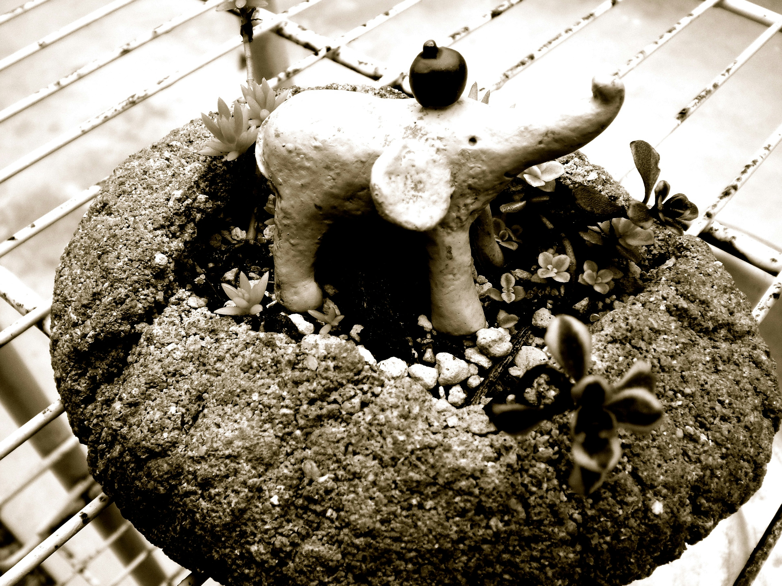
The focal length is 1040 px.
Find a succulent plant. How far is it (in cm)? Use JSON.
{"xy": [589, 405], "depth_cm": 22.1}
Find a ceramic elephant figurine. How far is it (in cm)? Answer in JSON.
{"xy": [406, 177], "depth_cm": 23.6}
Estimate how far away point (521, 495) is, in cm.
23.8
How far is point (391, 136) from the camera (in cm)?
24.5
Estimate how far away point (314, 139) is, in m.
0.244
